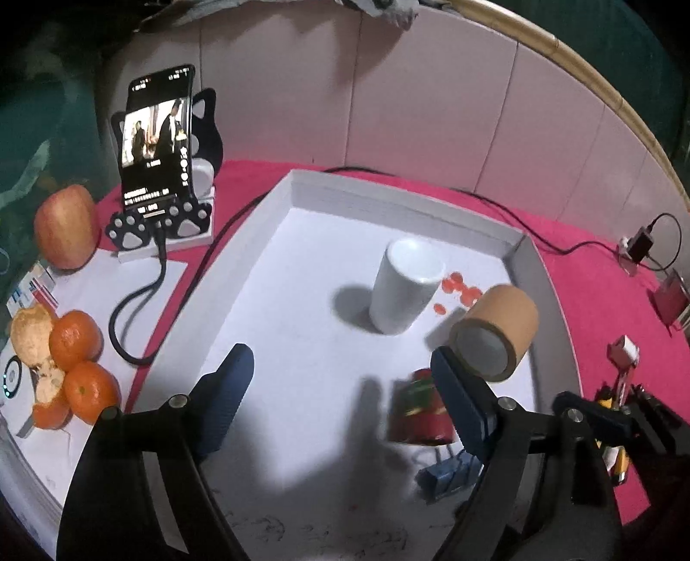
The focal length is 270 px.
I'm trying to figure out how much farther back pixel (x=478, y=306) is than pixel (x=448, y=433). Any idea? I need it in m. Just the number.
0.042
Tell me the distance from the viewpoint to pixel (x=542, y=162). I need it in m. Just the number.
0.283
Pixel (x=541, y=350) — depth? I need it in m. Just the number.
0.165
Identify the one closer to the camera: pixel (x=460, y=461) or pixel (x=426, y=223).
pixel (x=460, y=461)
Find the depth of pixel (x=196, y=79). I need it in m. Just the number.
0.226
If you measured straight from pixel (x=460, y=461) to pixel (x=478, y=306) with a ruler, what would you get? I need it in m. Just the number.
0.095
